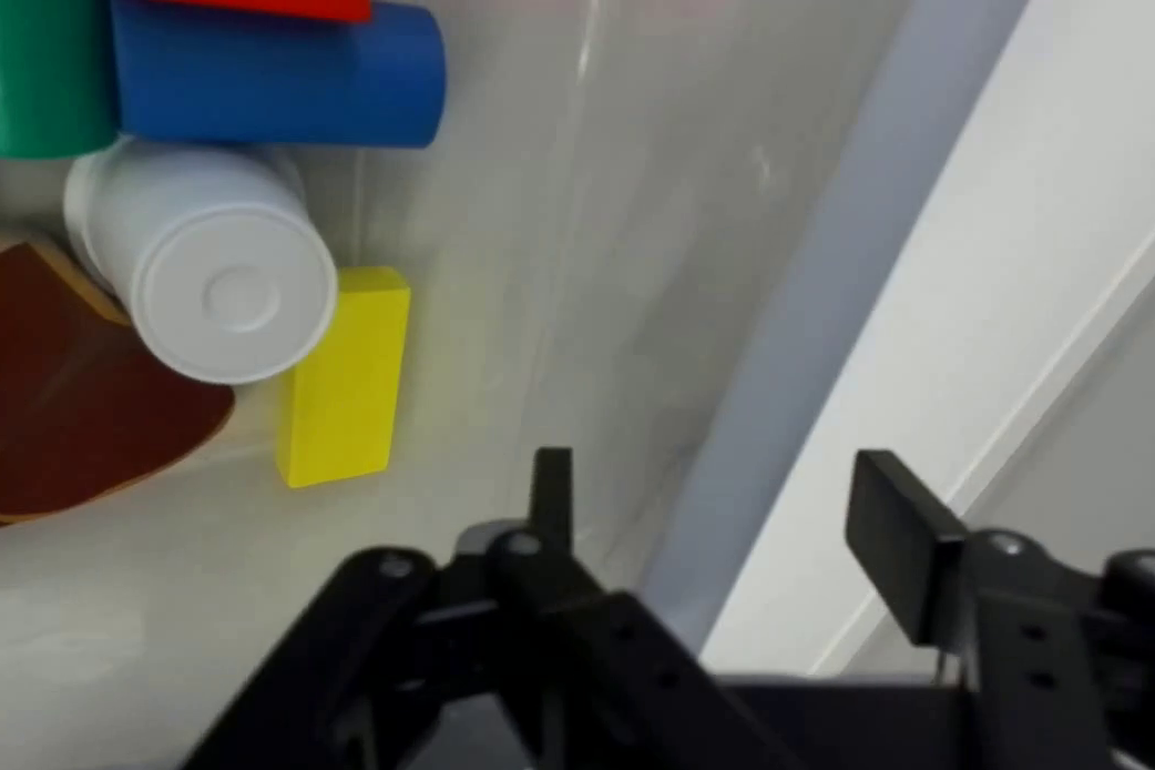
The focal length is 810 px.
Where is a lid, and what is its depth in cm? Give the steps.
Pixel: (233, 286)
Edge pixels: (134, 322), (333, 269)
Size in the image = sqrt((333 - 134)**2 + (322 - 269)**2) = 206 px
True size ~ 3.6 cm
Depth = focal length * true size / size in the image = 810 * 3.6 / 206 = 14.2 cm
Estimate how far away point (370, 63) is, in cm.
16.0
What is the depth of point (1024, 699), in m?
0.083
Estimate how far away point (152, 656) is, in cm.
25.7
